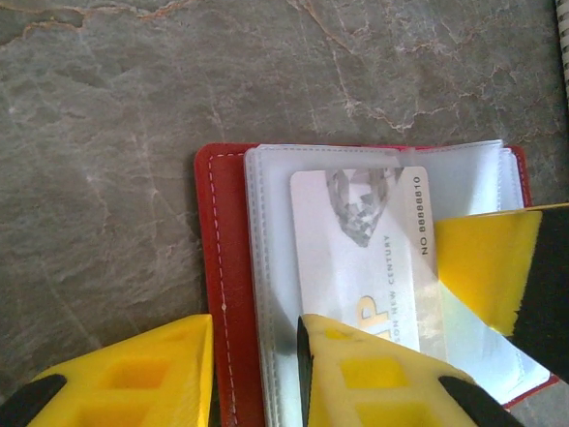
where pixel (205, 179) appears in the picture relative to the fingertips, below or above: above
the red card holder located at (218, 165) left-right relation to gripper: left
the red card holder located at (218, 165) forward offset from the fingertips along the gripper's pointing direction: 2.2 cm
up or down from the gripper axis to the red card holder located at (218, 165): up
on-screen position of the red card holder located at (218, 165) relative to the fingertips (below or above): above
